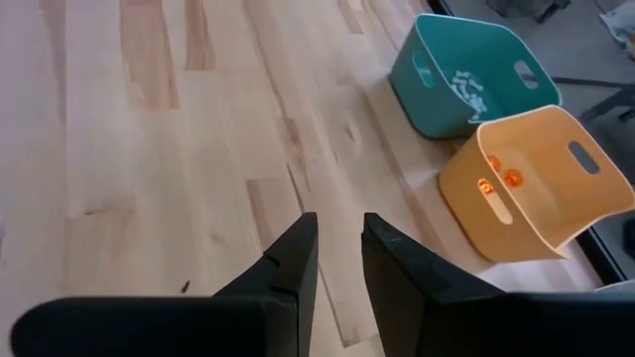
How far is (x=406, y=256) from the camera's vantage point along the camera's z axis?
75 millimetres

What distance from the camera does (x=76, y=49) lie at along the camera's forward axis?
0.290m

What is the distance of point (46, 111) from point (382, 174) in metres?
0.306

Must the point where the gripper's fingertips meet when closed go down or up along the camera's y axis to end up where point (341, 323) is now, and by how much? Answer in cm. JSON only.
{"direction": "down", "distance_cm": 9.9}

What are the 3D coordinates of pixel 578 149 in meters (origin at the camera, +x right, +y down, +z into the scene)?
(0.332, -0.036, 0.402)

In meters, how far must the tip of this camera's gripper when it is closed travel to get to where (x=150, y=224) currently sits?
0.191

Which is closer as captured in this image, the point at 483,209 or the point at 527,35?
the point at 483,209

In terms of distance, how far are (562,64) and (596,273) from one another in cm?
326.1

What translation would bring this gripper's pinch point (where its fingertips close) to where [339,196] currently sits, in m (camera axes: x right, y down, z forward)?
(0.014, 0.000, 0.207)

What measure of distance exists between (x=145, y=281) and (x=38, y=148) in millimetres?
131

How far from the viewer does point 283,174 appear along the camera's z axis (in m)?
0.306

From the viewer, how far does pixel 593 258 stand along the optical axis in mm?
400

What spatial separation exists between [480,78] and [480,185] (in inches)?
10.33

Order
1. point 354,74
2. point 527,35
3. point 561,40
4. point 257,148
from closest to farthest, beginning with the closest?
point 257,148, point 354,74, point 527,35, point 561,40

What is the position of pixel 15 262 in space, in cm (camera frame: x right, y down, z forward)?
(-19.1, 5.4, 20.4)

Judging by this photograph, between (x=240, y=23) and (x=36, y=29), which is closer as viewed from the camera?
(x=36, y=29)

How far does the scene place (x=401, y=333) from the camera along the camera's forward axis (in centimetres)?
7.4

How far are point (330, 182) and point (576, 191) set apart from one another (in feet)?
1.063

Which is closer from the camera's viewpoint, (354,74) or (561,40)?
(354,74)

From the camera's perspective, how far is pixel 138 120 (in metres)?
0.279

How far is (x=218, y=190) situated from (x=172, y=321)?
251 millimetres

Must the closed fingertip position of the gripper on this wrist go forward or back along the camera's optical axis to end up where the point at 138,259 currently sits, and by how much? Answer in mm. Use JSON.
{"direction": "forward", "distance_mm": 121}

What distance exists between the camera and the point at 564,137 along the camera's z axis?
15.93 inches

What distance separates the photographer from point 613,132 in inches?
100.68

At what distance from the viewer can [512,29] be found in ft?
9.220

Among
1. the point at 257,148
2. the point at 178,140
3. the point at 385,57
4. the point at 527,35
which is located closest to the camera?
the point at 178,140

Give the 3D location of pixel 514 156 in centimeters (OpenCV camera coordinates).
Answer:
(27.1, -3.0, 43.7)
